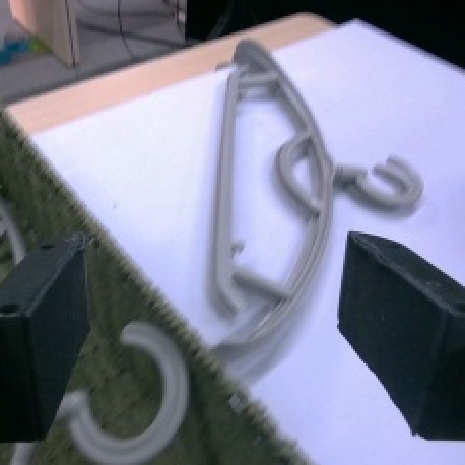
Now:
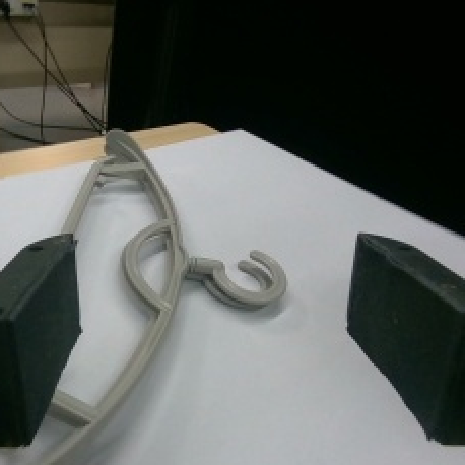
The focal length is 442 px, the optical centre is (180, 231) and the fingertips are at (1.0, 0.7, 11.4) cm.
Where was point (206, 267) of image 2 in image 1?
[350, 174]
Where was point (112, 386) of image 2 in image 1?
[297, 272]
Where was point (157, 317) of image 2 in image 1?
[316, 220]
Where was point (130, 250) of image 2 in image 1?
[283, 160]
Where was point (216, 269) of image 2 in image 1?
[359, 175]
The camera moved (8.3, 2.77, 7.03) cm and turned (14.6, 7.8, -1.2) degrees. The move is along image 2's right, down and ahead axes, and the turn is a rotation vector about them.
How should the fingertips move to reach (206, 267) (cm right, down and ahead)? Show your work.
In image 1: (350, 174)
Lens distortion: small
Corrected for the turn = (350, 174) rotated by (-14.6, -7.8, 1.2) degrees = (284, 290)
Disparity in x = 284 − 206 = 78 px
Pixels from centre = 284 − 180 = 104 px
Depth = (focal length × move right − pixels from centre × move ahead) / disparity = (442 × 8.3 − 104 × 7.03) / 78 = (3668.6 − 731.12) / 78 = 2937.48 / 78 = 37.7 cm
Right of the camera = (x − centre x) × depth / focal length = (206 − 180) × 37.7 / 442 = 2.2 cm
Down from the camera = (y − centre y) × depth / focal length = (267 − 231) × 37.7 / 442 = 3.1 cm
Offset = (right, down, depth) − fingertips = (2.2, 3.1, 37.7) − (1.0, 0.7, 11.4) = (1.2, 2.4, 26.3) cm
Between the fingers? no
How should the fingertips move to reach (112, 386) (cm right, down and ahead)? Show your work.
In image 1: (297, 272)
Lens distortion: small
Corrected for the turn = (297, 272) rotated by (-14.6, -7.8, 1.2) degrees = (237, 390)
Disparity in x = 237 − 112 = 125 px
Pixels from centre = 237 − 180 = 57 px
Depth = (focal length × move right − pixels from centre × move ahead) / disparity = (442 × 8.3 − 57 × 7.03) / 125 = (3668.6 − 400.71) / 125 = 3267.89 / 125 = 26.1 cm
Right of the camera = (x − centre x) × depth / focal length = (112 − 180) × 26.1 / 442 = -4.0 cm
Down from the camera = (y − centre y) × depth / focal length = (386 − 231) × 26.1 / 442 = 9.2 cm
Offset = (right, down, depth) − fingertips = (-4.0, 9.2, 26.1) − (1.0, 0.7, 11.4) = (-5.0, 8.5, 14.7) cm
Between the fingers? no
